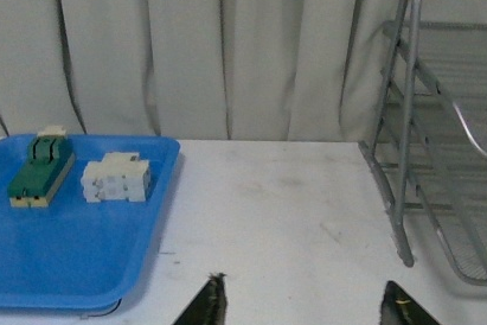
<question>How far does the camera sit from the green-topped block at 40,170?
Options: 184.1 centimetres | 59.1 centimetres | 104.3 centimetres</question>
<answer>59.1 centimetres</answer>
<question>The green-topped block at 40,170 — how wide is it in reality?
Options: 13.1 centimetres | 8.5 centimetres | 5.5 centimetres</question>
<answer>5.5 centimetres</answer>
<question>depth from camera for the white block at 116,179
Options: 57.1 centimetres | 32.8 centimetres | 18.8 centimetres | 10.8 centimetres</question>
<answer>57.1 centimetres</answer>
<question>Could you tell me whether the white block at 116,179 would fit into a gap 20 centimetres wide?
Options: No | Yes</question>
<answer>Yes</answer>
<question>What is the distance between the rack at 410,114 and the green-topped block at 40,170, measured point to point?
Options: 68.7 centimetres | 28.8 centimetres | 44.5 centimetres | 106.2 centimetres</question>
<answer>44.5 centimetres</answer>
